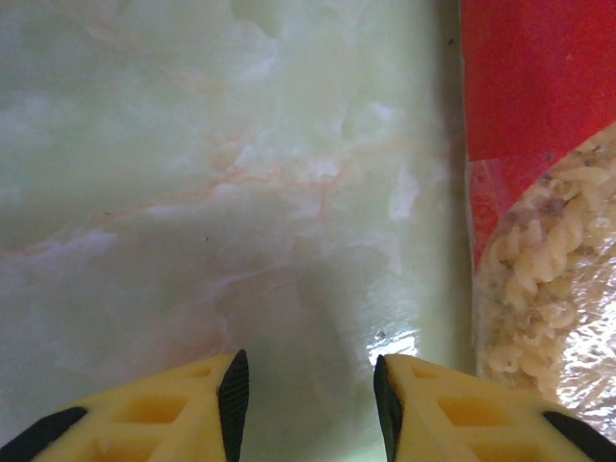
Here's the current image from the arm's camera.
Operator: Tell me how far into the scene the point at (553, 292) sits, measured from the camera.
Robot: It's 91 mm away.
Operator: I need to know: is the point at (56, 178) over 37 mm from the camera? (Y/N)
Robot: Y.
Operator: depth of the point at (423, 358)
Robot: The point at (423, 358) sits about 109 mm away.
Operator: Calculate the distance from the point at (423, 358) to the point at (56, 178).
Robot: I'd say 104 mm.
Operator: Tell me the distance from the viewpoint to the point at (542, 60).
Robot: The point at (542, 60) sits about 81 mm away.
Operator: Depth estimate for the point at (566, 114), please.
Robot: 79 mm from the camera.
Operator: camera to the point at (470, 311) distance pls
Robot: Its depth is about 111 mm.
